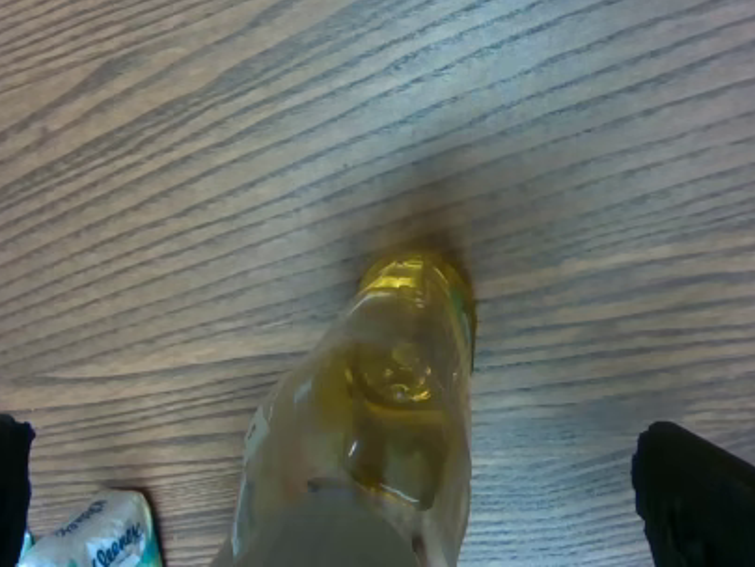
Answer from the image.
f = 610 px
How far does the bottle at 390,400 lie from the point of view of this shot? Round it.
0.11 m
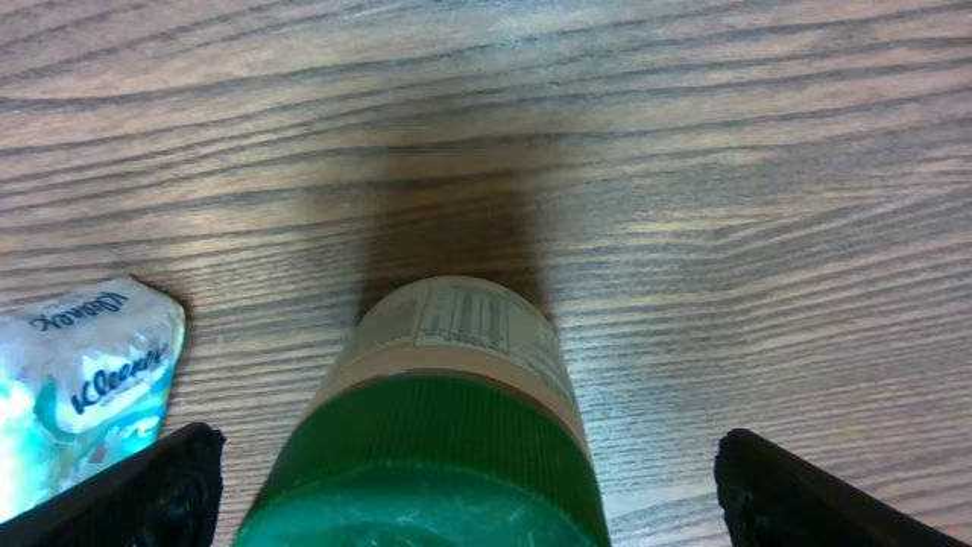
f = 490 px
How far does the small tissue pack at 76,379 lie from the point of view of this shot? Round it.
0.11 m
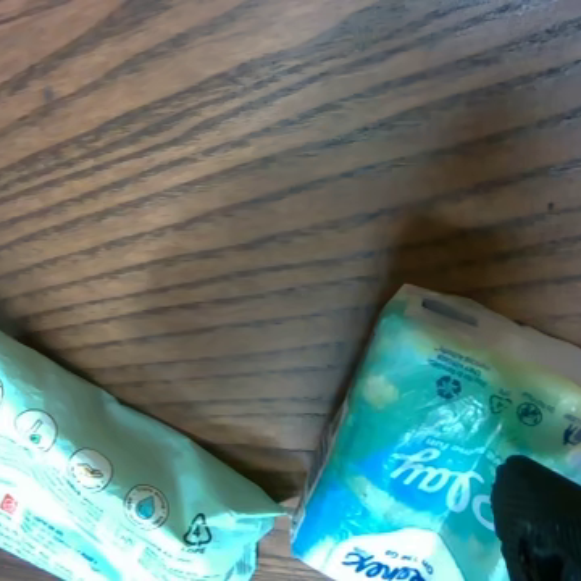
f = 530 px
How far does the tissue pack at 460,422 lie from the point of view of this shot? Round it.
0.11 m
